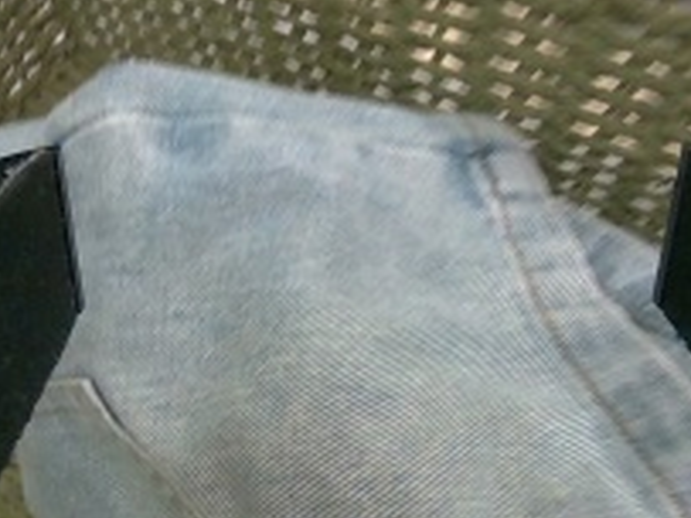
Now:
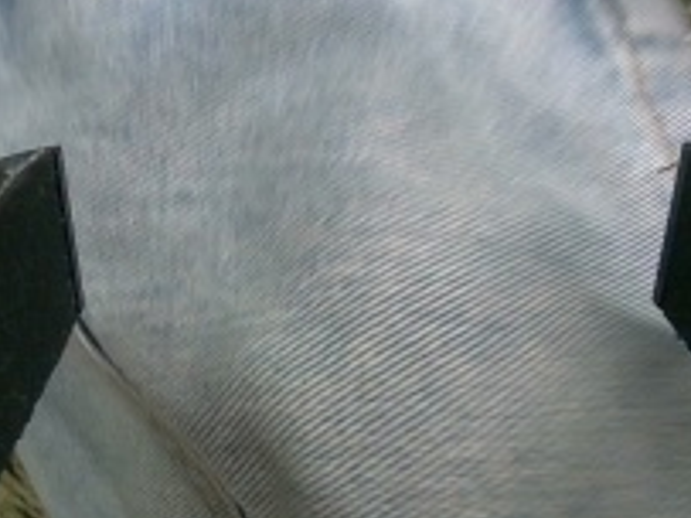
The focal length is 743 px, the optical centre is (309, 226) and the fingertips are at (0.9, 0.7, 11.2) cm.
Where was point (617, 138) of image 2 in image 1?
[490, 267]
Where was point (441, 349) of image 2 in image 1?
[347, 409]
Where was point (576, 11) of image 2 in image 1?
[461, 178]
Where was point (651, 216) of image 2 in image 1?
[513, 322]
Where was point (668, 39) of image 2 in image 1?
[531, 194]
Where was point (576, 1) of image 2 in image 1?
[461, 170]
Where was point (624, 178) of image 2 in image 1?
[494, 296]
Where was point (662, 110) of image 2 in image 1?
[523, 247]
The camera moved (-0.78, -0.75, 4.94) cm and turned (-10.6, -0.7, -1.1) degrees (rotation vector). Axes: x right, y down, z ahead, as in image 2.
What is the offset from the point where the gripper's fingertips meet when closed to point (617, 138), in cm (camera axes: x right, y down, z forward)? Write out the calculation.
Match in image 1: (490, 267)
Lens distortion: small
Without the rotation = (490, 267) rotated by (10.6, 0.7, 1.1) degrees = (501, 132)
Parallax in x = 501 - 617 = -116 px
Pixels from centre = 501 - 309 = 192 px
Depth = (focal length · move right - pixels from centre · move ahead) / parallax = (743 · (-0.78) - 192 · 4.94) / (-116) = (-579.54 - 948.48) / (-116) = -1528.02 / (-116) = 13.2 cm
Right of the camera = (x - centre x) · depth / focal length = (617 - 309) · 13.2 / 743 = 5.5 cm
Down from the camera = (y - centre y) · depth / focal length = (138 - 226) · 13.2 / 743 = -1.6 cm
From the fingertips = (right, down, depth) - fingertips = (5.5, -1.6, 13.2) - (0.9, 0.7, 11.2) = (4.6, -2.3, 2.0) cm
Between the fingers? no
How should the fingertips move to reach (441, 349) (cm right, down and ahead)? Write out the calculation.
Match in image 1: (347, 409)
Lens distortion: small
Without the rotation = (347, 409) rotated by (10.6, 0.7, 1.1) degrees = (353, 269)
Parallax in x = 353 - 441 = -88 px
Pixels from centre = 353 - 309 = 44 px
Depth = (focal length · move right - pixels from centre · move ahead) / parallax = (743 · (-0.78) - 44 · 4.94) / (-88) = (-579.54 - 217.36) / (-88) = -796.9 / (-88) = 9.1 cm
Right of the camera = (x - centre x) · depth / focal length = (441 - 309) · 9.1 / 743 = 1.6 cm
Down from the camera = (y - centre y) · depth / focal length = (349 - 226) · 9.1 / 743 = 1.5 cm
From the fingertips = (right, down, depth) - fingertips = (1.6, 1.5, 9.1) - (0.9, 0.7, 11.2) = (0.7, 0.8, -2.1) cm
Between the fingers? yes
